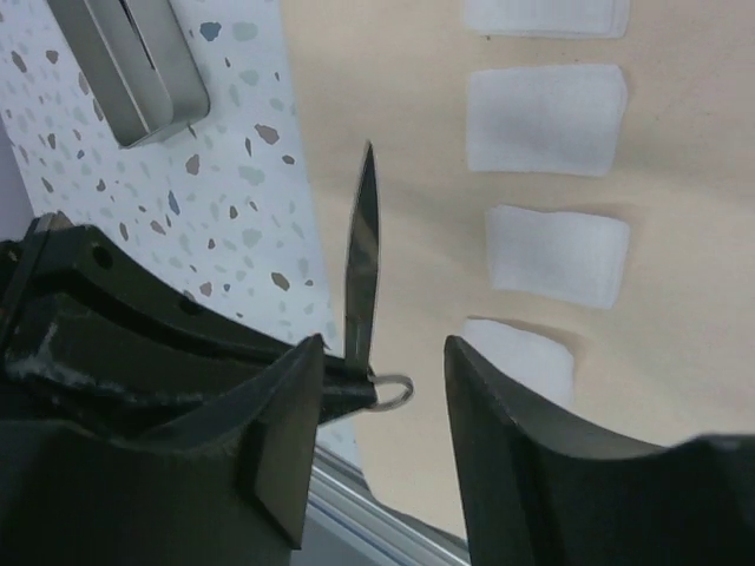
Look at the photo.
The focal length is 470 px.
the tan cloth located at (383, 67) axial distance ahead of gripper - 6.5 inches.
